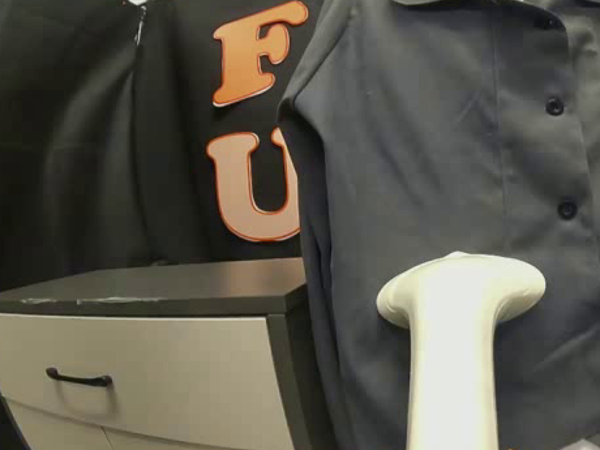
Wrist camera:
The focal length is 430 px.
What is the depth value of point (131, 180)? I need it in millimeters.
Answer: 1178 mm
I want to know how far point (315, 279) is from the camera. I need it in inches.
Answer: 14.0 in
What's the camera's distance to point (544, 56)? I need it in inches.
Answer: 11.6 in
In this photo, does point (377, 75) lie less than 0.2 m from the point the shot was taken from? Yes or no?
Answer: No
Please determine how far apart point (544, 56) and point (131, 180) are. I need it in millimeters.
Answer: 1122 mm
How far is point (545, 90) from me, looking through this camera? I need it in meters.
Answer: 0.293 m
